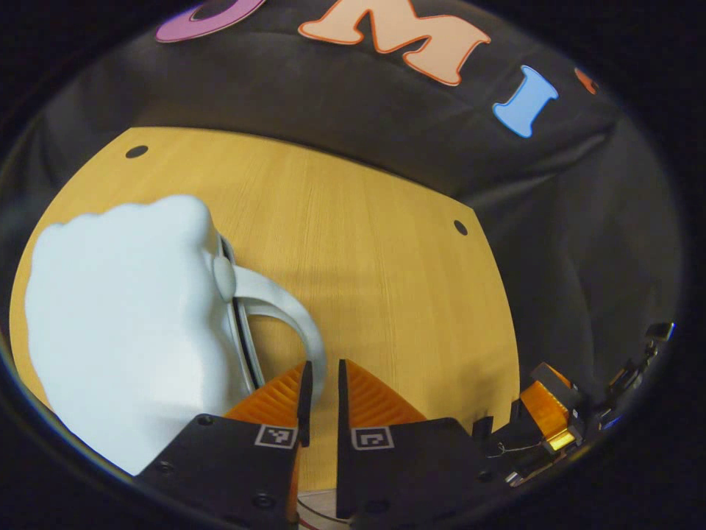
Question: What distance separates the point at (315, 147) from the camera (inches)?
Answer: The distance from the camera to the point at (315, 147) is 19.7 inches.

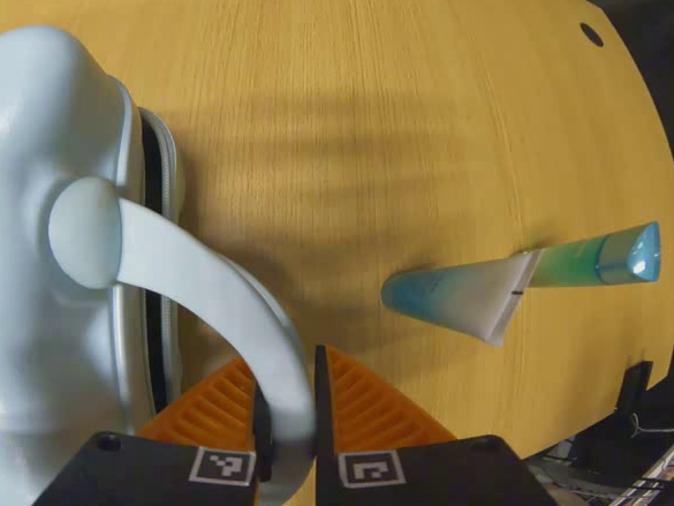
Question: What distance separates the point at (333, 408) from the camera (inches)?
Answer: The distance from the camera to the point at (333, 408) is 4.0 inches.

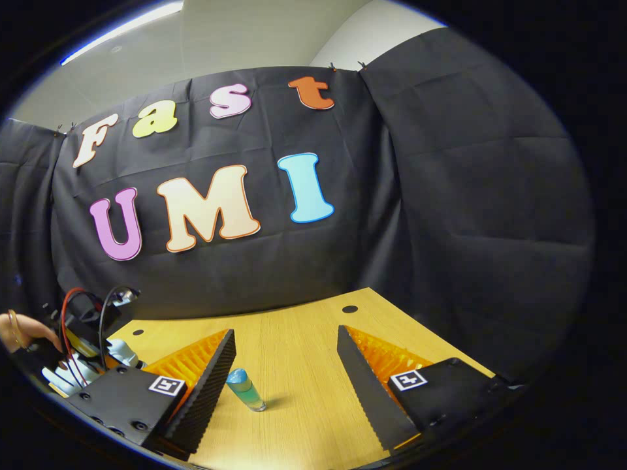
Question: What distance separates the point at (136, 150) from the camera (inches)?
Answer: The distance from the camera to the point at (136, 150) is 24.2 inches.

